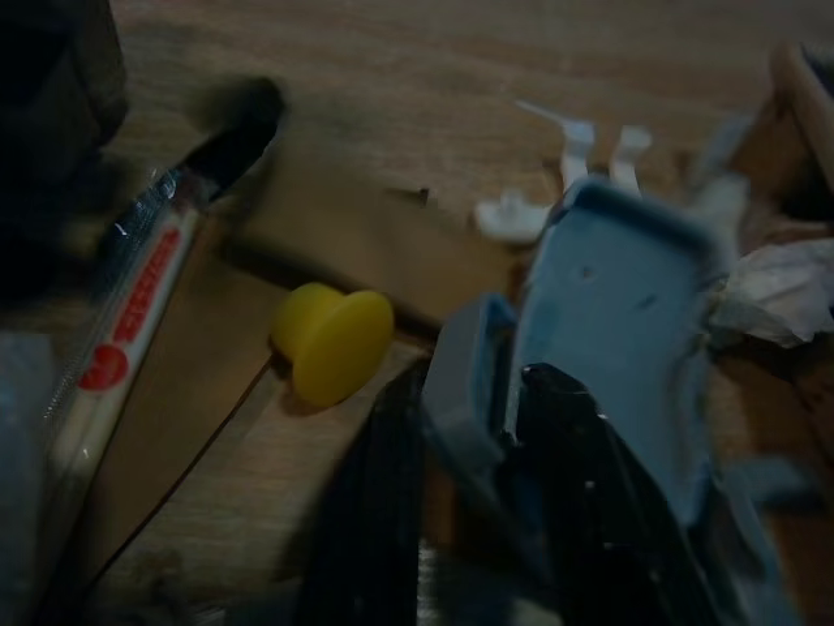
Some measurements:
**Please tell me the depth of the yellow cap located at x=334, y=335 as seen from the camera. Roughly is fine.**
12cm from the camera.

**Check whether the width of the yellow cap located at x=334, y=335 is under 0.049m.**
Yes

